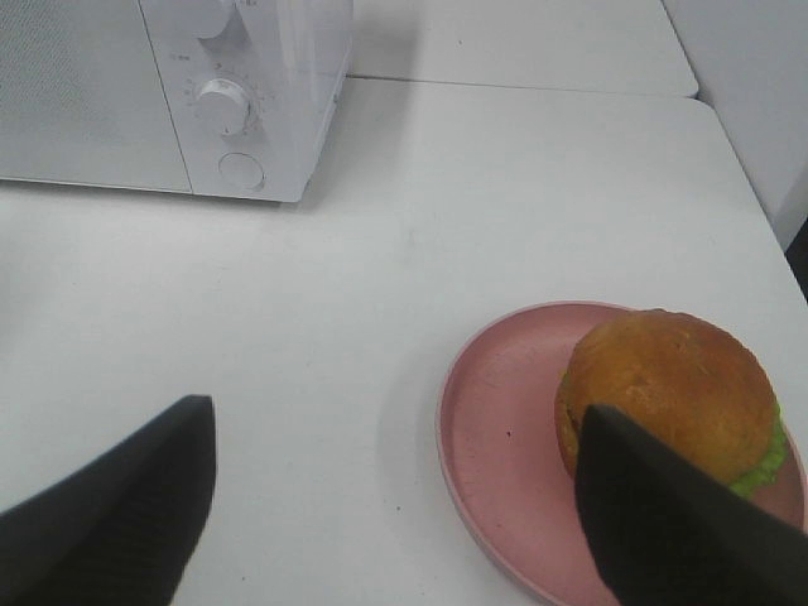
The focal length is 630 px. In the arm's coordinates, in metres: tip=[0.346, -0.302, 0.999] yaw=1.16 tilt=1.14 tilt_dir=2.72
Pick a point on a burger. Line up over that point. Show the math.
Burger: at (669, 384)
Going straight down, the gripper lands: below the image
Gap right in the image ≈ 0.132 m
Gap up in the image ≈ 0.112 m
Image right, in the arm's axes = (cos(yaw), sin(yaw)) = (cos(1.16), sin(1.16)) = (0.399, 0.917)
Image up, in the arm's axes = (-sin(yaw), cos(yaw)) = (-0.917, 0.399)
Move = gap right × image right + gap up × image up = 0.132 × (0.399, 0.917) + 0.112 × (-0.917, 0.399) = (-0.050, 0.166) m
Goal = tip + move = (0.346, -0.302) + (-0.050, 0.166) = (0.296, -0.136) m
Length of the move = √((-0.050)² + 0.166²) = 0.173 m
Already lined up (within 0.02 m)? 0.173 ≥ 0.02, so no
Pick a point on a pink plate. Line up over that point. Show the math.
Pink plate: at (498, 418)
Going straight down, the gripper lands: below the image
Gap right in the image ≈ 0.069 m
Gap up in the image ≈ 0.154 m
Image right, in the arm's axes = (cos(yaw), sin(yaw)) = (cos(1.16), sin(1.16)) = (0.399, 0.917)
Image up, in the arm's axes = (-sin(yaw), cos(yaw)) = (-0.917, 0.399)
Move = gap right × image right + gap up × image up = 0.069 × (0.399, 0.917) + 0.154 × (-0.917, 0.399) = (-0.114, 0.125) m
Goal = tip + move = (0.346, -0.302) + (-0.114, 0.125) = (0.232, -0.177) m
Length of the move = √((-0.114)² + 0.125²) = 0.169 m
Already lined up (within 0.02 m)? 0.169 ≥ 0.02, so no
